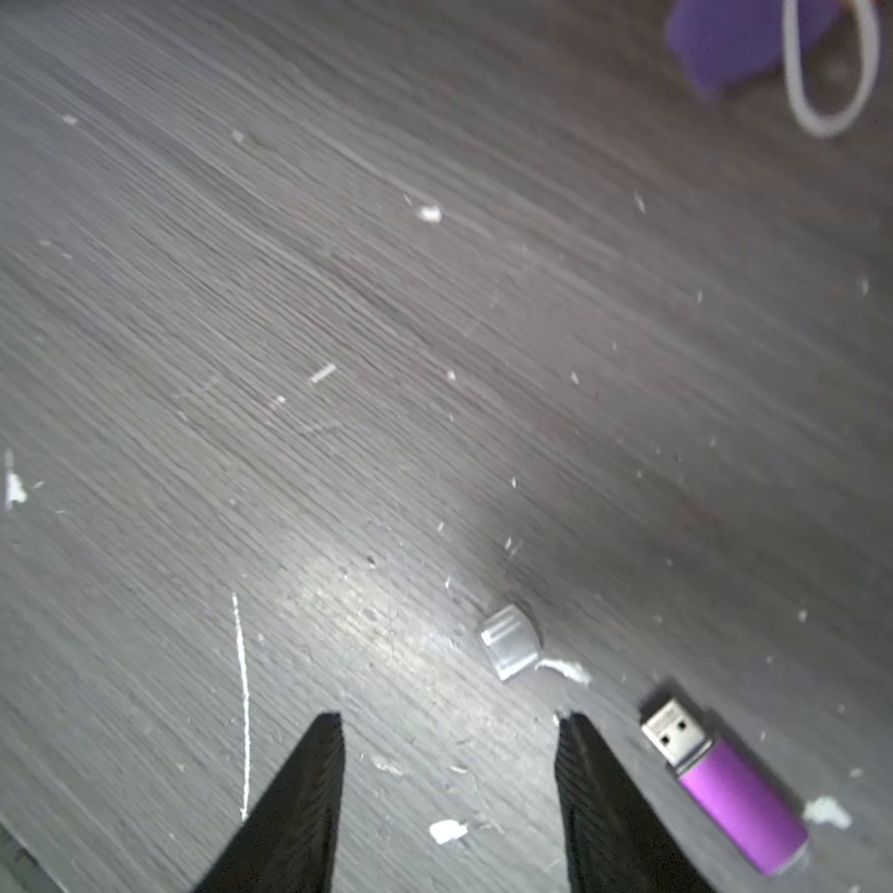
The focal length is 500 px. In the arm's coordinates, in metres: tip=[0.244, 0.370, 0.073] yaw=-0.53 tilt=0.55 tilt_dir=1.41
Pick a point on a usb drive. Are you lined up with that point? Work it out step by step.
Usb drive: pixel (756, 817)
Where the gripper would land: (503, 643)
Gap right in the picture ≈ 0.066 m
Gap up in the picture ≈ -0.036 m
Picture right, in the arm's axes = (cos(yaw), sin(yaw)) = (cos(-0.53), sin(-0.53)) = (0.863, -0.506)
Picture up, in the arm's axes = (-sin(yaw), cos(yaw)) = (0.506, 0.863)
Move = gap right × picture right + gap up × picture up = 0.066 × (0.863, -0.506) + (-0.036) × (0.506, 0.863) = (0.039, -0.064) m
Target = tip + move = (0.244, 0.370) + (0.039, -0.064) = (0.283, 0.306) m
Distance to move = √(0.039² + (-0.064)²) = 0.075 m
Lined up (within 0.02 m)? 0.075 ≥ 0.02, so no
